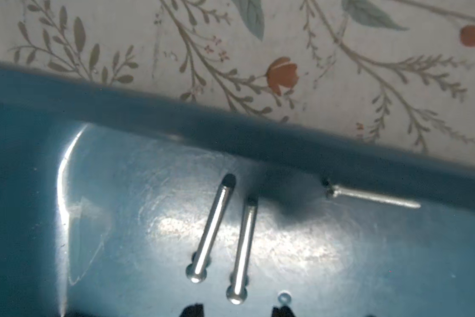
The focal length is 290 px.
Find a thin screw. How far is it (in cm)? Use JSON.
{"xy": [196, 270], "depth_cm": 13.0}
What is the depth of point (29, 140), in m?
0.103
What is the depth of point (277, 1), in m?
0.100
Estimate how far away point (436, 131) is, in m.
0.105
